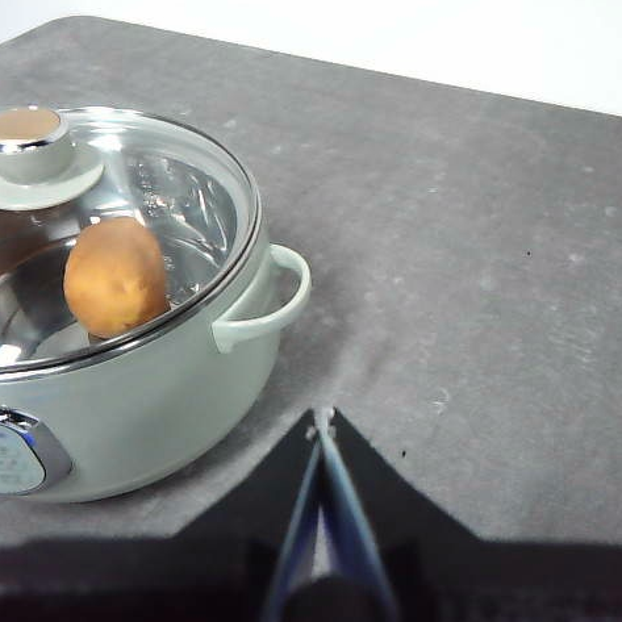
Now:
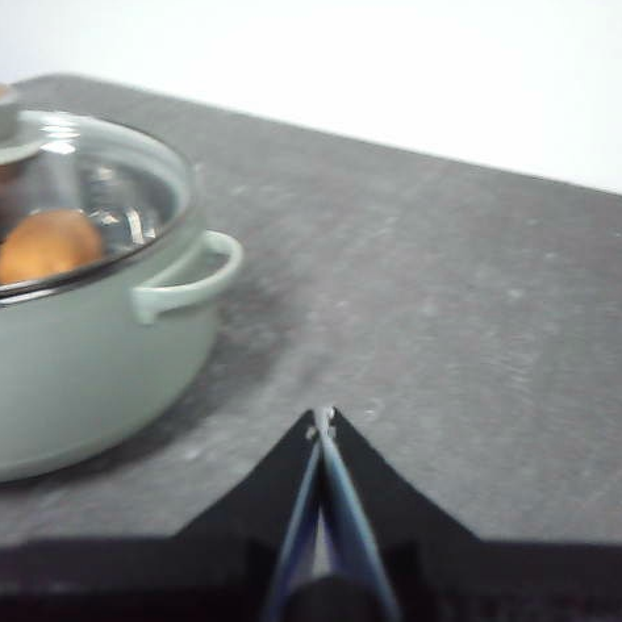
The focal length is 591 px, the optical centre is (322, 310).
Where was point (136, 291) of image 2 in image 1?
[214, 326]
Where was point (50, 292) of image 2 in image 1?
[133, 345]
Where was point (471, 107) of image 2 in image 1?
[520, 38]
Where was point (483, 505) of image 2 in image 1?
[557, 500]
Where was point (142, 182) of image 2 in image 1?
[195, 179]
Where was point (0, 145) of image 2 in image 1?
[60, 177]
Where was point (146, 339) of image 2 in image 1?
[224, 364]
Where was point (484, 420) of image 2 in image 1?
[552, 407]
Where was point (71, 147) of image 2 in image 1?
[118, 144]
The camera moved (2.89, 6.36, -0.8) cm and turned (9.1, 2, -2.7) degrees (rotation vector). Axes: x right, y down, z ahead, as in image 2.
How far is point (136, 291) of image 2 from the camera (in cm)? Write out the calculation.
Same point in image 1: (214, 326)
Lens distortion: small
With the camera's turn undone = (214, 326) rotated by (-9.1, -2, 2.7) degrees = (188, 416)
Parallax in y = 416 - 291 = 125 px
Pixels from centre = 416 - 310 = 106 px
Depth = (focal length × move down - pixels from centre × move ahead) / parallax = (591 × 6.36 - 106 × (-0.8)) / 125 = (3758.76 - (-84.8)) / 125 = 3843.56 / 125 = 30.7 cm
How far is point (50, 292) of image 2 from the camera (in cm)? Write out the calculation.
Same point in image 1: (133, 345)
Lens distortion: small
With the camera's turn undone = (133, 345) rotated by (-9.1, -2, 2.7) degrees = (102, 432)
Parallax in y = 432 - 292 = 140 px
Pixels from centre = 432 - 310 = 122 px
Depth = (focal length × move down - pixels from centre × move ahead) / parallax = (591 × 6.36 - 122 × (-0.8)) / 140 = (3758.76 - (-97.6)) / 140 = 3856.36 / 140 = 27.5 cm
